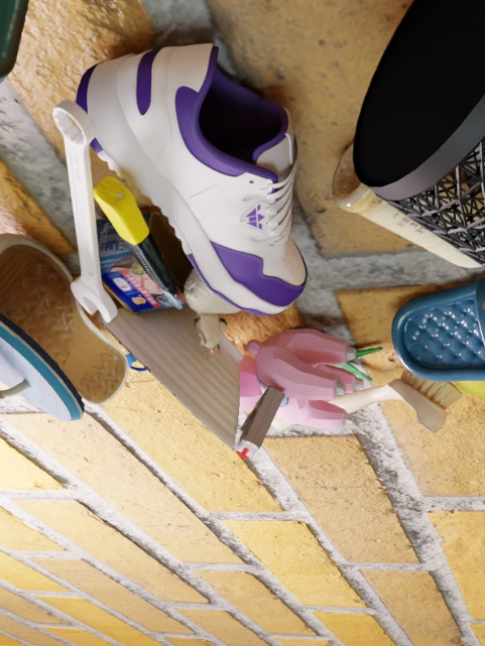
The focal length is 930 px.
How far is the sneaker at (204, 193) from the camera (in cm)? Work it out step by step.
Opposite edges: (211, 44), (211, 292)
True size across the view: about 17.3 cm
Size in pixels = 292 - 44 = 248 px
Depth = focal length * true size / size in pixels = 930 * 17.3 / 248 = 64.9 cm
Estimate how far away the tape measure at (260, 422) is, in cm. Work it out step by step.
Opposite edges: (276, 387), (240, 457)
True size across the view: about 7.3 cm
Size in pixels = sqrt((276 - 240)^2 + (457 - 387)^2) = 79 px
Depth = focal length * true size / size in pixels = 930 * 7.3 / 79 = 85.9 cm
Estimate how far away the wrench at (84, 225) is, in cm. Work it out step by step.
Opposite edges: (72, 101), (100, 319)
True size across the view: about 16.2 cm
Size in pixels = sqrt((100 - 72)^2 + (319 - 101)^2) = 220 px
Depth = focal length * true size / size in pixels = 930 * 16.2 / 220 = 68.5 cm
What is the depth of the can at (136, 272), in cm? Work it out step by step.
Opposite edges: (99, 218), (170, 308)
True size across the view: about 9.7 cm
Size in pixels = sqrt((170 - 99)^2 + (308 - 218)^2) = 115 px
Depth = focal length * true size / size in pixels = 930 * 9.7 / 115 = 78.4 cm
